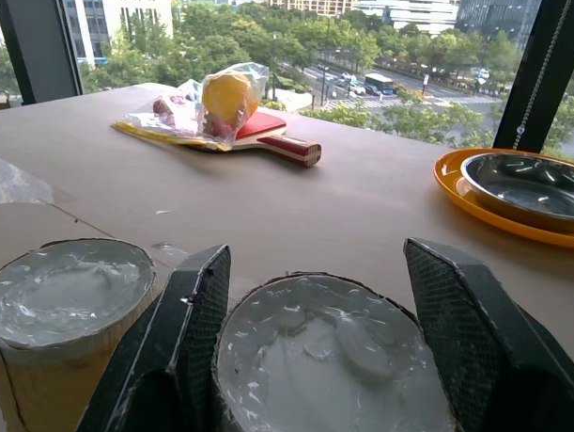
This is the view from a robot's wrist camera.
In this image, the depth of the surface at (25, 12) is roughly 1017 millimetres.
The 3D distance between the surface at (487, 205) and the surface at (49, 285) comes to 342 millimetres.
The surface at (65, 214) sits 324 millimetres from the camera.
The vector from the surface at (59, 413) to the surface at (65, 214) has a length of 254 millimetres.
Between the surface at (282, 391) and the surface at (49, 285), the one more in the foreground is the surface at (282, 391).
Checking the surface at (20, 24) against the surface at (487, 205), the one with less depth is the surface at (487, 205).
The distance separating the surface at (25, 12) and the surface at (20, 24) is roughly 40 millimetres.
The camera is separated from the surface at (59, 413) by 112 millimetres.
